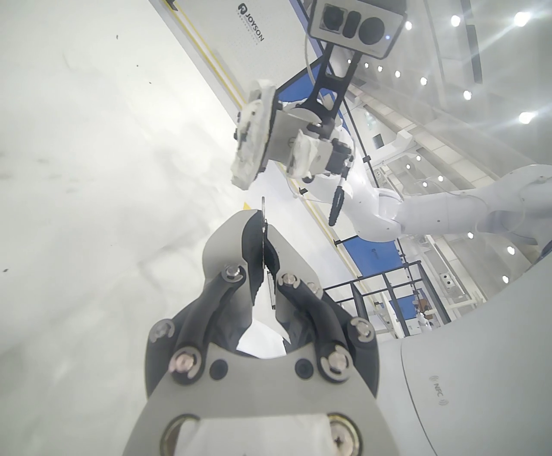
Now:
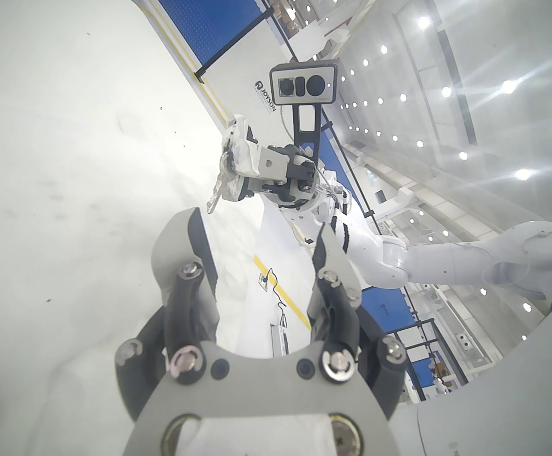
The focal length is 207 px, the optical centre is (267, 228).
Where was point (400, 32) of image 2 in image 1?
out of view
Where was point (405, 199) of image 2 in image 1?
[403, 143]
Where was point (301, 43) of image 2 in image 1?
out of view
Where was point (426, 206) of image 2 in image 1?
[424, 150]
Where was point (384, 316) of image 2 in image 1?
[374, 260]
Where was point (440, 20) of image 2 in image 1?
out of view
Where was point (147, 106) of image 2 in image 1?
[101, 37]
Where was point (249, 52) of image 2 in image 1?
out of view
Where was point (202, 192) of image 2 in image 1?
[180, 140]
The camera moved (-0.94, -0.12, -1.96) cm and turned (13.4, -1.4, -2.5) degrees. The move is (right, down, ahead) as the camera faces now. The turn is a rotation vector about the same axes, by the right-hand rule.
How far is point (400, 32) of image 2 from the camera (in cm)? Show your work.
In image 1: out of view, so can't triangulate
Depth ≈ 425.3 cm
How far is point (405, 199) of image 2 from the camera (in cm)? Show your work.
In image 1: (403, 143)
Lens distortion: small
Corrected for the turn = (403, 143) rotated by (-13.4, 1.4, 2.5) degrees = (404, 200)
Disparity in x = 404 - 405 = -1 px, too small to triangulate
Depth ≈ 596.2 cm
